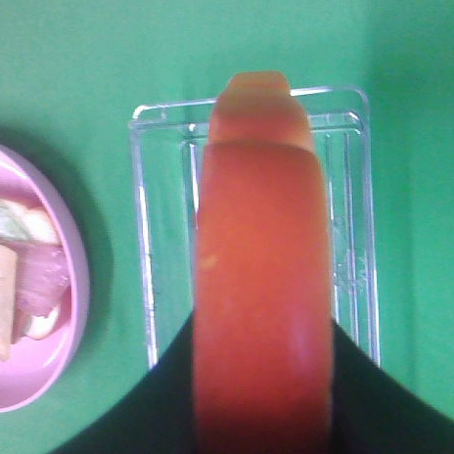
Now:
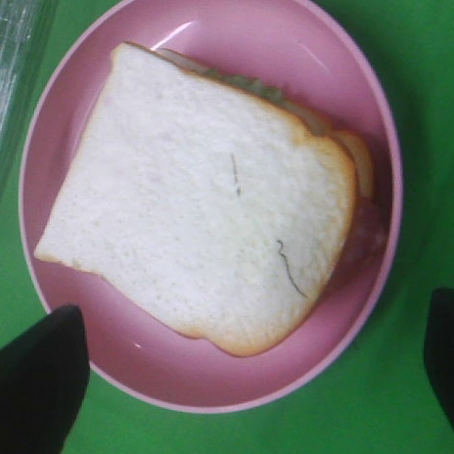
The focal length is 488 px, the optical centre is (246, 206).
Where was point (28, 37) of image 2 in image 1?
out of view
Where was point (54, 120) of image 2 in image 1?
out of view
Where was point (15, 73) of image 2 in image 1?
out of view
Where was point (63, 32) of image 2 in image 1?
out of view
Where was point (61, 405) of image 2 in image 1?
on the gripper
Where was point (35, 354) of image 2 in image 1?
on the gripper
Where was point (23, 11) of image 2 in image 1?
out of view
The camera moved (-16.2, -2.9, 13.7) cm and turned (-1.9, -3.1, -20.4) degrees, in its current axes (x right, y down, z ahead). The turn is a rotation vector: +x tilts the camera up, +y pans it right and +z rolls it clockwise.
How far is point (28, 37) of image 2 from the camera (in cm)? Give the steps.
In image 1: out of view, so can't triangulate
Depth ≈ 31.4 cm
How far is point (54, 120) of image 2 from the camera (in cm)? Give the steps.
In image 1: out of view, so can't triangulate
Depth ≈ 27.7 cm
